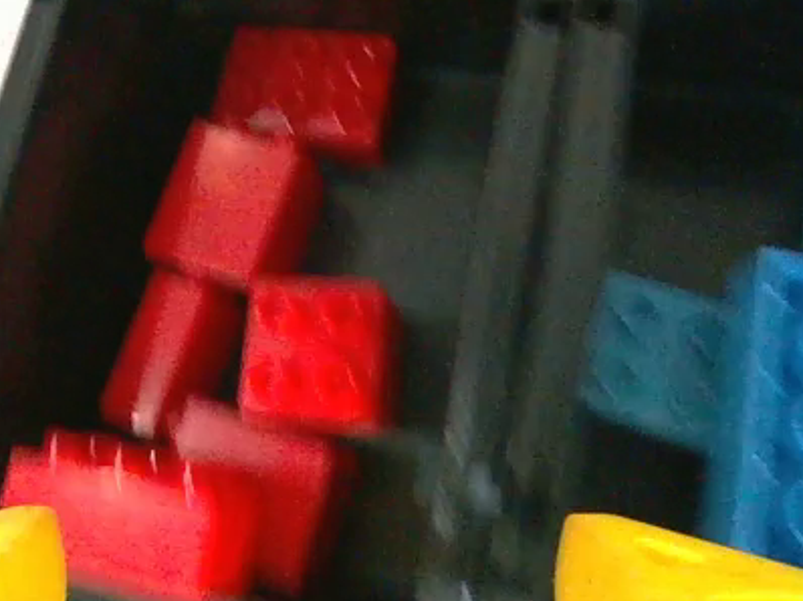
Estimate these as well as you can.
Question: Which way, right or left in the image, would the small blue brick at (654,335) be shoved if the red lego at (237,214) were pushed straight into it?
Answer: right

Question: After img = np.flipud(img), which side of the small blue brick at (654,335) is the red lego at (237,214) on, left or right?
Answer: left

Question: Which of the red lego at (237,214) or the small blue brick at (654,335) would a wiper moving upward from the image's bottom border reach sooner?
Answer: the small blue brick

